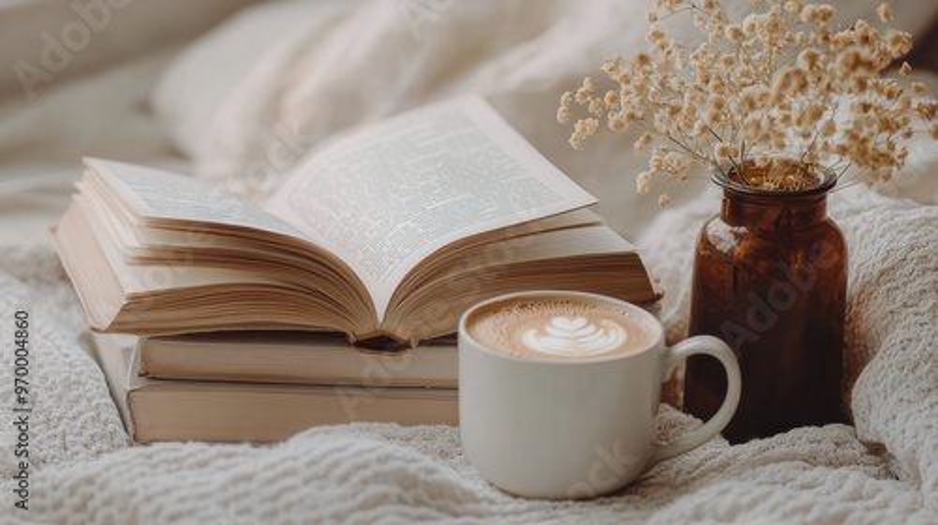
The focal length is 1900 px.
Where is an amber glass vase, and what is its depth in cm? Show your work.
Location: (770, 308)
Opposite edges: (768, 435), (771, 192)
Apparent size = √((771 − 768)² + (435 − 192)²) = 243 px
True size ≈ 10.3 cm
Distance from the camera = focal length × true size / apparent size = 1900 × 10.3 / 243 = 80.5 cm
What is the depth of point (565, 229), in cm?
86.1
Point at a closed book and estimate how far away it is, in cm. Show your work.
Location: (257, 405)
Opposite edges: (115, 398), (456, 413)
Apparent size = √((456 − 115)² + (413 − 398)²) = 341 px
True size ≈ 15.0 cm
Distance from the camera = focal length × true size / apparent size = 1900 × 15.0 / 341 = 83.6 cm
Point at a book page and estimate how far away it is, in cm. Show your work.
Location: (421, 188)
Opposite edges: (271, 210), (552, 165)
Apparent size = √((552 − 271)² + (210 − 165)²) = 285 px
True size ≈ 13.6 cm
Distance from the camera = focal length × true size / apparent size = 1900 × 13.6 / 285 = 90.7 cm
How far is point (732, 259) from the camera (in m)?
0.799
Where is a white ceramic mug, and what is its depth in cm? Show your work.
Location: (574, 411)
Opposite edges: (462, 422), (740, 389)
Apparent size = √((740 − 462)² + (422 − 389)²) = 280 px
True size ≈ 11.0 cm
Distance from the camera = focal length × true size / apparent size = 1900 × 11.0 / 280 = 74.6 cm
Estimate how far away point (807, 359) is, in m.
0.807
